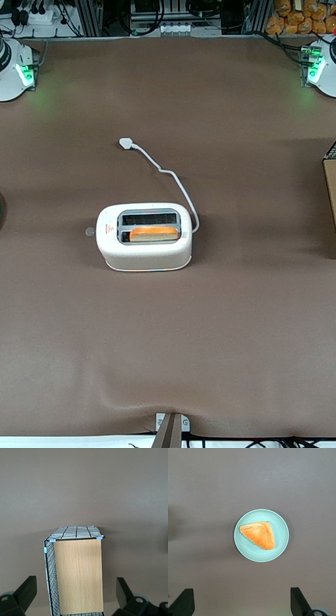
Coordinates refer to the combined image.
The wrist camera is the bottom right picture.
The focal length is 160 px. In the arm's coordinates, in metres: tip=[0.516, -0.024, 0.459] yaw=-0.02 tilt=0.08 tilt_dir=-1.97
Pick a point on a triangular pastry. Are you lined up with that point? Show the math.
Triangular pastry: at (258, 535)
Spot straight below the gripper: (255, 519)
Error right in the picture ~ 0.011 m
Error up in the picture ~ -0.052 m
Picture right, in the arm's axes = (cos(yaw), sin(yaw)) = (cos(-0.02), sin(-0.02)) = (1.000, -0.020)
Picture up, in the arm's axes = (-sin(yaw), cos(yaw)) = (0.020, 1.000)
Move = error right * picture right + error up * picture up = 0.011 * (1.000, -0.020) + (-0.052) * (0.020, 1.000) = (0.010, -0.052) m
New position = tip + move = (0.516, -0.024) + (0.010, -0.052) = (0.526, -0.076) m
Length of the move = sqrt(0.010**2 + (-0.052)**2) = 0.053 m
Lined up (within 0.02 m)? 0.053 >= 0.02, so no
